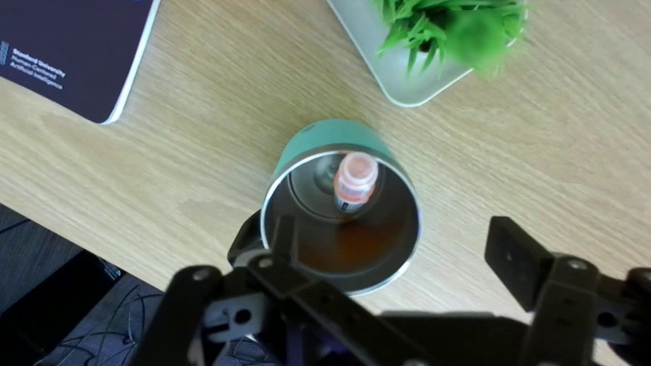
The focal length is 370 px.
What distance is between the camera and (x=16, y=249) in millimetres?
1088

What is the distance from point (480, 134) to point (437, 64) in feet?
0.22

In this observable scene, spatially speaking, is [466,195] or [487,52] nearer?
[487,52]

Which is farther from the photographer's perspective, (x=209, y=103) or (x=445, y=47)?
(x=209, y=103)

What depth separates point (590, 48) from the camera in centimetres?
27.1

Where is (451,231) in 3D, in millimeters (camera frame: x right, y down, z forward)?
(108, 39, 319)

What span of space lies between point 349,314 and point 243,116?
0.23 meters

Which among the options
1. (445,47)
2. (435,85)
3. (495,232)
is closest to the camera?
(495,232)

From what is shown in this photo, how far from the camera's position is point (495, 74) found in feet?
0.91

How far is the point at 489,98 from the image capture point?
0.28 metres

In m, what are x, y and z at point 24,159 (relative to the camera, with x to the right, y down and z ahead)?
(-0.241, -0.020, 0.299)

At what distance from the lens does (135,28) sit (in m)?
0.26

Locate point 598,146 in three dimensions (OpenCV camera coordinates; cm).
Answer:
(21.5, -3.1, 29.4)

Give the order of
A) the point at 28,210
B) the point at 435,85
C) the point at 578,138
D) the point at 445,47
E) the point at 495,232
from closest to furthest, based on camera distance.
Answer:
the point at 495,232 < the point at 445,47 < the point at 435,85 < the point at 578,138 < the point at 28,210

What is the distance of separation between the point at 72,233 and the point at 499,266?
1.095ft

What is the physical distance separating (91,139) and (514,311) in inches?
15.53

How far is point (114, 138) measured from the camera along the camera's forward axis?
0.29 metres

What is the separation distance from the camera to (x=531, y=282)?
0.429ft

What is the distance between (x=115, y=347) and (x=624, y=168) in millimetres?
1338

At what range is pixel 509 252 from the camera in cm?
14.6

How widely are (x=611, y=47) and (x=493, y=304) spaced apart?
228 mm

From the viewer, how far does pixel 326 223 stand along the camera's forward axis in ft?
0.98

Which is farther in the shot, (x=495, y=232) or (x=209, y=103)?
(x=209, y=103)
